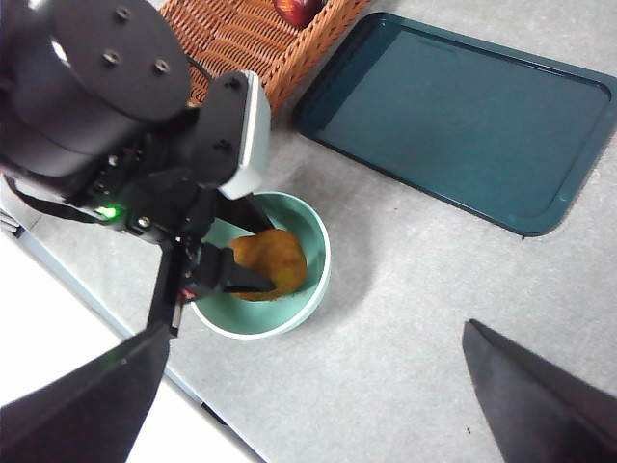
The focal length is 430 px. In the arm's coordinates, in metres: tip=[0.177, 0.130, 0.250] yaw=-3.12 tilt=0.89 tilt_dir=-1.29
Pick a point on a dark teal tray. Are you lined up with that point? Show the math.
Dark teal tray: at (453, 116)
Spot straight below the gripper: (410, 410)
Gap right in the picture ≈ 0.064 m
Gap up in the picture ≈ 0.248 m
Picture right, in the arm's axes = (cos(yaw), sin(yaw)) = (cos(-3.12), sin(-3.12)) = (-1.000, -0.022)
Picture up, in the arm's axes = (-sin(yaw), cos(yaw)) = (0.022, -1.000)
Move = gap right * picture right + gap up * picture up = 0.064 * (-1.000, -0.022) + 0.248 * (0.022, -1.000) = (-0.059, -0.249) m
New position = tip + move = (0.177, 0.130) + (-0.059, -0.249) = (0.118, -0.119) m
Length of the move = sqrt((-0.059)^2 + (-0.249)^2) = 0.256 m
Lined up (within 0.02 m)? 0.256 >= 0.02, so no
